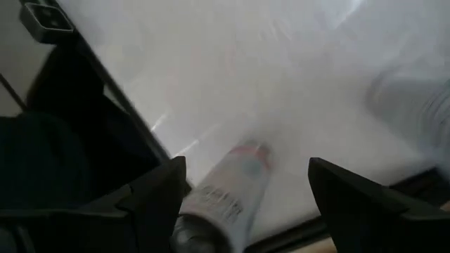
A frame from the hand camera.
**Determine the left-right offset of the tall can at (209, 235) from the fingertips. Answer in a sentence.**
The lateral shift required before the jaws line up with the tall can at (209, 235) is 2.2 cm left.

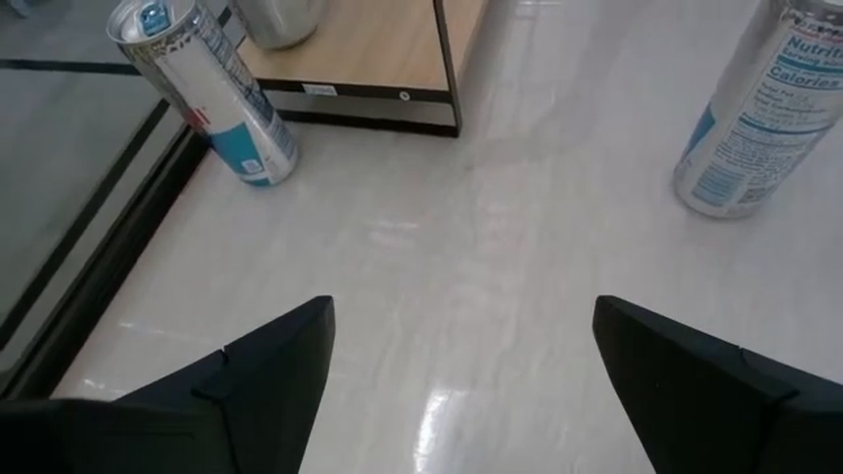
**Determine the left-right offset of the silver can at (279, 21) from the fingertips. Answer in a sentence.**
The lateral shift required before the jaws line up with the silver can at (279, 21) is 12.0 cm left.

